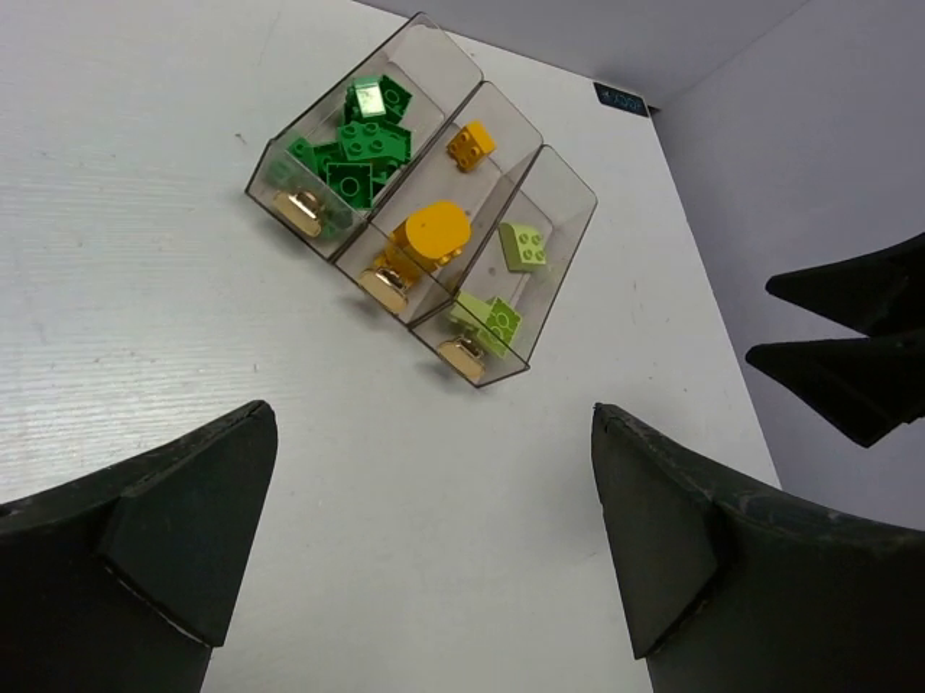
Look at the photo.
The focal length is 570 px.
From the green lego at pixel (522, 241) to the orange-yellow brick at pixel (473, 143): what is the 3D move in camera-relative left/right, up/down and forward/back? Answer in millimeters. No need to be exact. Use signs: + is right and up and forward. Format: JSON
Answer: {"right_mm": -46, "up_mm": 88, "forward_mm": -11}
With the gripper fingers opening to 90 mm, is the green lego at pixel (522, 241) narrow enough to fit between them? Format: JSON
Answer: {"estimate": true}
is the orange-yellow brick at pixel (473, 143) less than 20 mm across
Format: JSON
Answer: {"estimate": false}
